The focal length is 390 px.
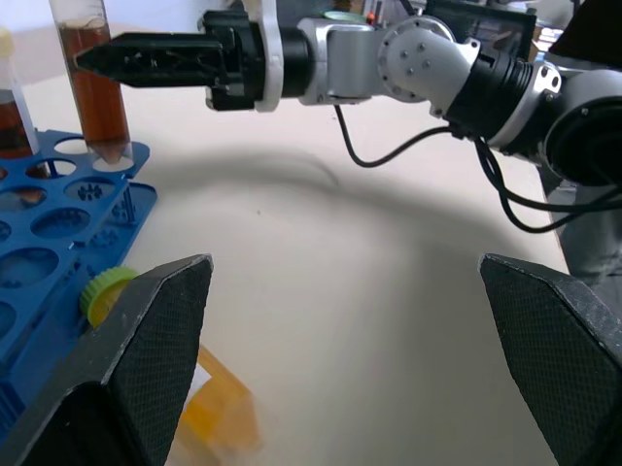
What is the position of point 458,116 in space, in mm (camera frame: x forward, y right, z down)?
(276, 109, -89)

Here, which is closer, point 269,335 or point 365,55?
point 269,335

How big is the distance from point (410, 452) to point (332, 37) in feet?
0.867

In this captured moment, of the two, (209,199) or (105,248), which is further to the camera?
(209,199)

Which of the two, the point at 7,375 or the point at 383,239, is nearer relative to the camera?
the point at 7,375

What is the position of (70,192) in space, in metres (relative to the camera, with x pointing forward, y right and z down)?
(0.235, -0.150, -0.028)

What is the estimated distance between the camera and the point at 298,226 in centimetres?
30.0

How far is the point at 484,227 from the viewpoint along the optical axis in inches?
13.09

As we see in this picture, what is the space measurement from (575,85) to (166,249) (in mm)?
304

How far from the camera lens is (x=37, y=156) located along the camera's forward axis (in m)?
0.252

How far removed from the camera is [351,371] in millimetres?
205

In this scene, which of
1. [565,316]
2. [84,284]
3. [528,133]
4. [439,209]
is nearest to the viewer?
[565,316]

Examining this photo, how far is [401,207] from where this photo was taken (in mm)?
341

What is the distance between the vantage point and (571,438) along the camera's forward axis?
6.6 cm

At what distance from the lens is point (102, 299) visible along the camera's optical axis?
0.195m

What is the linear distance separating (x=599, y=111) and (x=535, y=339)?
0.229 meters

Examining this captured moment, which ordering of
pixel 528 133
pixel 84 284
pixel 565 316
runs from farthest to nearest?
pixel 528 133 > pixel 84 284 > pixel 565 316

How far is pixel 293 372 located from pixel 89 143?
7.63 inches

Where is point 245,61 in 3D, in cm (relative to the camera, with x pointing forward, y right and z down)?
(24.4, -4.2, -11.4)

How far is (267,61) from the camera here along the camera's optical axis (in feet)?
0.814

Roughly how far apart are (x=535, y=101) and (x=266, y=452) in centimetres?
27.3

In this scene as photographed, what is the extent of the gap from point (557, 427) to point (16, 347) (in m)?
0.186

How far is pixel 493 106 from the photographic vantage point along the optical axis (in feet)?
0.865
